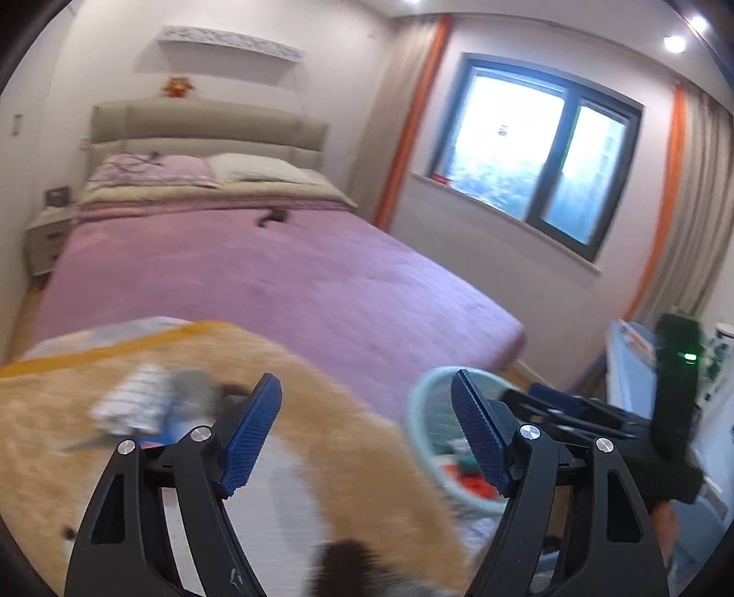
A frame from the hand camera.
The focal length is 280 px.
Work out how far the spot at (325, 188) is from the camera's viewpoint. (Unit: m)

approximately 1.74 meters

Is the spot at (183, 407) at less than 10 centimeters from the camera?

no

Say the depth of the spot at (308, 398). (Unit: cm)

approximately 28 centimeters

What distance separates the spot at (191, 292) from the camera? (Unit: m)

approximately 0.66 meters

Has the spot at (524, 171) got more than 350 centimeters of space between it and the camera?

no

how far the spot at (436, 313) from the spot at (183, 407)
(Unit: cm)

approximately 88 centimeters

